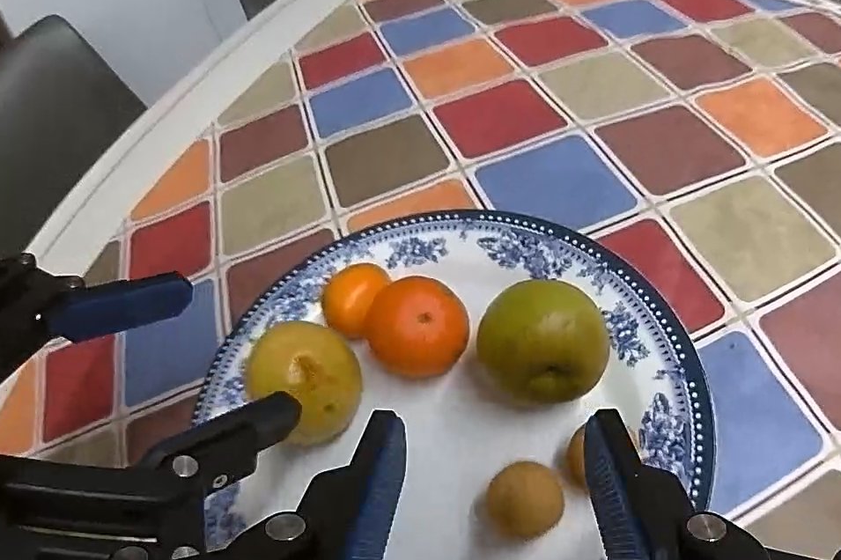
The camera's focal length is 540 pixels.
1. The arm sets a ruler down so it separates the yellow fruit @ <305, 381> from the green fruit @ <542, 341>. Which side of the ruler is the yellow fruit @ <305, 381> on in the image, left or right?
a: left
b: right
a
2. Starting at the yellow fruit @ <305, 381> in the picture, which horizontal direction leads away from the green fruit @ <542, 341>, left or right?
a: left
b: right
a
